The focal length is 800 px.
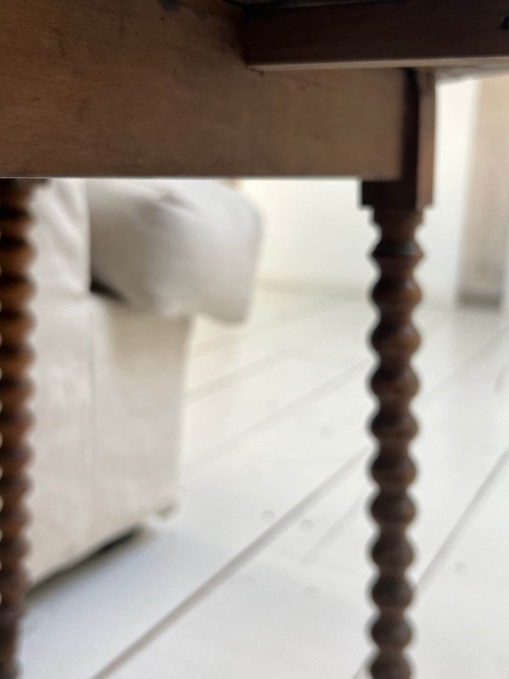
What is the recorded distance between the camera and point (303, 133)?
0.50m

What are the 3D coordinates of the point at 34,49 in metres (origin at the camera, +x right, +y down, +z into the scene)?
(-0.09, -0.12, 0.32)

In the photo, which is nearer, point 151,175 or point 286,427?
point 151,175

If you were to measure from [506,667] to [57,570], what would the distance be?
0.53 metres

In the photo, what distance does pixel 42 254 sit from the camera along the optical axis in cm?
86

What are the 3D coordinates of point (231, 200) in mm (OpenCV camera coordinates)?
(-29, -181, 1031)

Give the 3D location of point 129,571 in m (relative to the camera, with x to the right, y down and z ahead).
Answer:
(-0.16, 0.29, 1.02)

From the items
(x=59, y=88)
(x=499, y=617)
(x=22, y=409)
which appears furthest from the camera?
(x=499, y=617)

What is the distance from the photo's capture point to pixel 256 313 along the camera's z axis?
2.75m

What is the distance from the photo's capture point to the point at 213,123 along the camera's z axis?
42cm

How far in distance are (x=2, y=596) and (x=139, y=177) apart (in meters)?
0.56

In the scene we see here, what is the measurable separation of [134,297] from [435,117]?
17.1 inches

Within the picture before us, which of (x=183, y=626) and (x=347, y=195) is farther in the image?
(x=347, y=195)

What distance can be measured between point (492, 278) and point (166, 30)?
262 cm

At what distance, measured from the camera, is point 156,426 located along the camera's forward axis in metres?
1.08

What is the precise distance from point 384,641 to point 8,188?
1.65 ft

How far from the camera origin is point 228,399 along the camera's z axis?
1.75m

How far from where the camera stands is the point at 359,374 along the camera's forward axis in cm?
200

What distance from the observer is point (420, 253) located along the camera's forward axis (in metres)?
0.62

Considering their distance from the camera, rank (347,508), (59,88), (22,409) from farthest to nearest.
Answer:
1. (347,508)
2. (22,409)
3. (59,88)

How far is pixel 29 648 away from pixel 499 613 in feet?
1.74

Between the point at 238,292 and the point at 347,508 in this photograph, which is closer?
the point at 238,292

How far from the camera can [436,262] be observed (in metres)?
2.88
